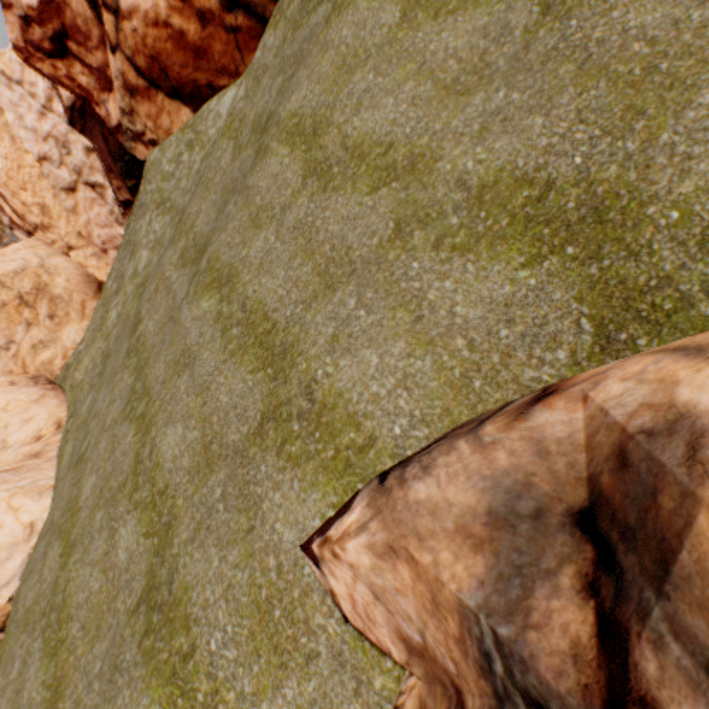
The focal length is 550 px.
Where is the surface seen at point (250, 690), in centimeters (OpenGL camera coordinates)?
(-105, -335, -538)

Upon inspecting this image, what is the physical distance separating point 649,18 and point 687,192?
2191 millimetres

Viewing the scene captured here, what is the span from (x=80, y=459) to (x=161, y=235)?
41.0 ft

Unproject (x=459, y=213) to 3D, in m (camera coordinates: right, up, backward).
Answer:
(1.17, 1.62, -6.53)

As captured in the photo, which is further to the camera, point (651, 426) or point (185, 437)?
point (185, 437)

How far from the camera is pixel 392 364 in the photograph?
6.12 metres

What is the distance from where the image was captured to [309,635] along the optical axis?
17.1 ft

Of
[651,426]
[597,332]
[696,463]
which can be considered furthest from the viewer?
[597,332]

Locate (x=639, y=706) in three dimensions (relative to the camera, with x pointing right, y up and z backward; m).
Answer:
(1.32, -1.66, -2.74)

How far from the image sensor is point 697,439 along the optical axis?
2926mm

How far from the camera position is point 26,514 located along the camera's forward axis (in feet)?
51.2

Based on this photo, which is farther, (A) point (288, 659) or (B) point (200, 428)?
(B) point (200, 428)

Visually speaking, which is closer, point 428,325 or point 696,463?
point 696,463

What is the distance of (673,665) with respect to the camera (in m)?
2.64

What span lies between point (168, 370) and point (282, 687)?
7039mm

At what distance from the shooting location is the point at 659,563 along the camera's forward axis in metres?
2.79

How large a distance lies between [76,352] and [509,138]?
28098 mm

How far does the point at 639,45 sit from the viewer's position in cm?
547

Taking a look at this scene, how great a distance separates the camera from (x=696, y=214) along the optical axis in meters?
4.41

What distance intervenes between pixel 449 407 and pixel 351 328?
1.86 meters

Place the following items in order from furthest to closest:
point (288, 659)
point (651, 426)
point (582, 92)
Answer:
point (582, 92)
point (288, 659)
point (651, 426)

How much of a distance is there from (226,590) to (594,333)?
14.9 feet

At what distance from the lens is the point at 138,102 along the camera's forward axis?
25812 millimetres
